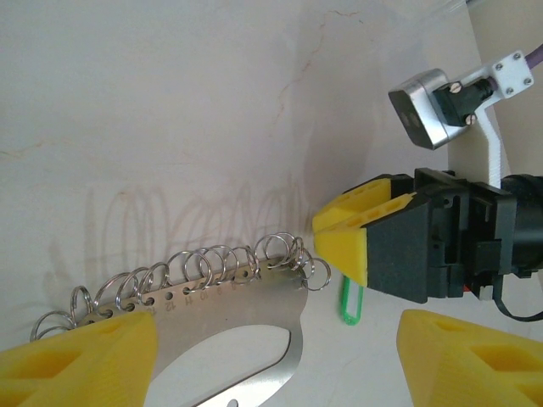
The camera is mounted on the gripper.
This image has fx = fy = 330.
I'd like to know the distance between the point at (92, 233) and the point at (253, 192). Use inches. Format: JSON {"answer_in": 4.0}
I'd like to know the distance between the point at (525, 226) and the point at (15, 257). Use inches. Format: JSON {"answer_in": 10.0}
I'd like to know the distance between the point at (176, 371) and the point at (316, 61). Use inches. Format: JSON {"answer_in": 10.6}
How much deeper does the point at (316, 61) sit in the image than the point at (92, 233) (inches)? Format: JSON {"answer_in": 5.6}
